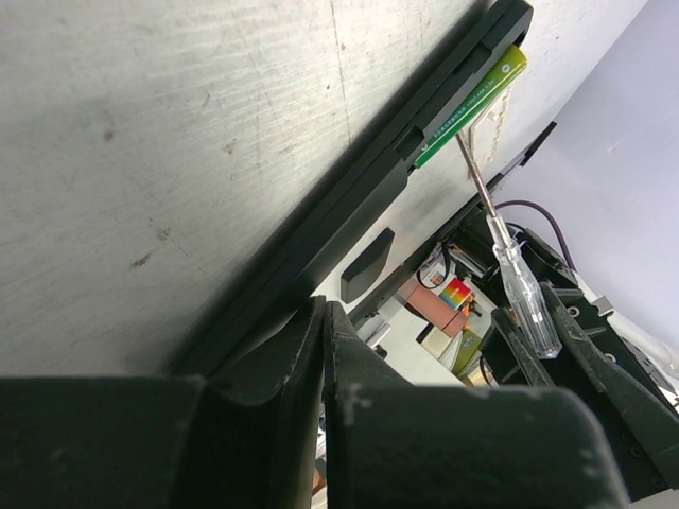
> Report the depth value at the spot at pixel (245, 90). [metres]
about 0.065 m
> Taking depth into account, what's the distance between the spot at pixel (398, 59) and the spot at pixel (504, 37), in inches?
about 1.6 in
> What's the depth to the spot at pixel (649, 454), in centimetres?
about 19.7 cm
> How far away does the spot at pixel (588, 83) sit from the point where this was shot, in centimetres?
about 63.1 cm
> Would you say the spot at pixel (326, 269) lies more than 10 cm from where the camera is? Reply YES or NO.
YES
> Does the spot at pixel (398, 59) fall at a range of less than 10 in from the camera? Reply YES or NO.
YES
